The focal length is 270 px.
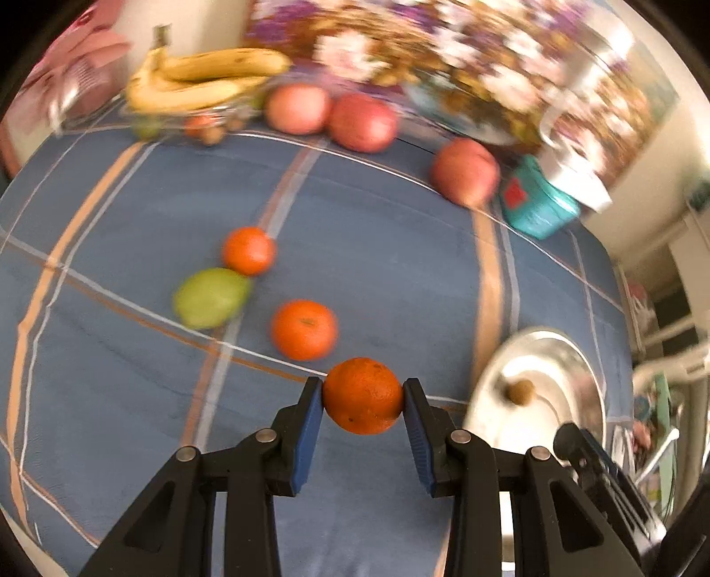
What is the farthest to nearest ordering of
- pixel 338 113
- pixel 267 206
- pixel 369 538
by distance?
pixel 338 113 > pixel 267 206 > pixel 369 538

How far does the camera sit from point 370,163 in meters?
0.269

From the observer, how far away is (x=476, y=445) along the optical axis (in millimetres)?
69

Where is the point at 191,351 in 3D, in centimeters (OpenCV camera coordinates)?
(-11.6, 2.7, 16.2)

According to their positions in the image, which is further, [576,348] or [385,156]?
[385,156]

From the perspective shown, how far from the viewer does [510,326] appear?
0.234 metres

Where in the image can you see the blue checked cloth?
(133,213)

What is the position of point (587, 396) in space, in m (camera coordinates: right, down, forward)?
(0.263, 0.097, 0.221)

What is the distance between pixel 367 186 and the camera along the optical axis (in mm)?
252

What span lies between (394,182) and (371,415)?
0.797 feet

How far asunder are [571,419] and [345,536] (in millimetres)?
269

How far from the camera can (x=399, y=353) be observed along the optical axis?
20.1cm

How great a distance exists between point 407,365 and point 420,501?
0.354 feet

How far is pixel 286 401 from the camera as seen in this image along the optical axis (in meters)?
0.169

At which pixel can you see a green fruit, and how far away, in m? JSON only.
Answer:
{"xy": [211, 297], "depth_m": 0.150}

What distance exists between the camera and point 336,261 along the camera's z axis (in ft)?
0.700

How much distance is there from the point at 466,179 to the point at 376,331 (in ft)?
0.615

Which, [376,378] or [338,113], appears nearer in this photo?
[376,378]

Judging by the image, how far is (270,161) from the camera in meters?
0.235
